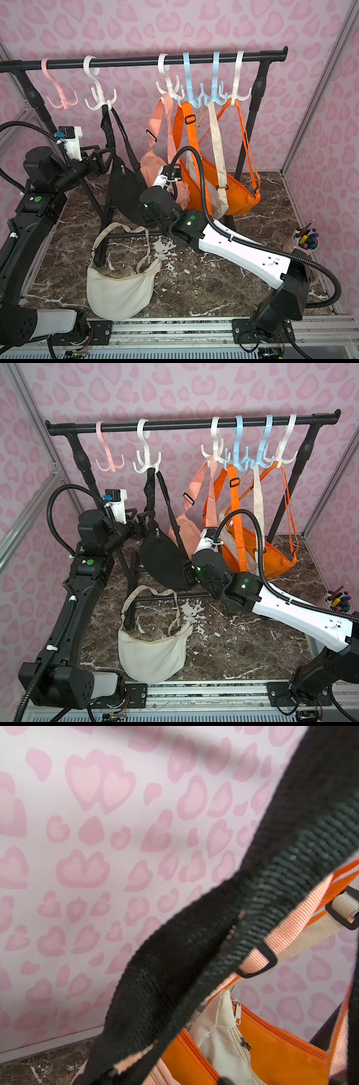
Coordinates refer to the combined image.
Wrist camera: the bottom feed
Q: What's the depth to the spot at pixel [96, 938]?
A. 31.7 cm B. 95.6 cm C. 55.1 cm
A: C.
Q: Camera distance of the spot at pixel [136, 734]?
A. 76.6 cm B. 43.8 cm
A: B.
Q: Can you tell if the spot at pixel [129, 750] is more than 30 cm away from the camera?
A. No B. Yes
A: B.
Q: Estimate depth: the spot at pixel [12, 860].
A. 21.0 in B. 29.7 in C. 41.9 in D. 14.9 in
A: D.
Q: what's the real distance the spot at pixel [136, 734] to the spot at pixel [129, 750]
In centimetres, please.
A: 2.1 cm
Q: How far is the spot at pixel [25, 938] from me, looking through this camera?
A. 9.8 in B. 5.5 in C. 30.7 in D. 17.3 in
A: D.
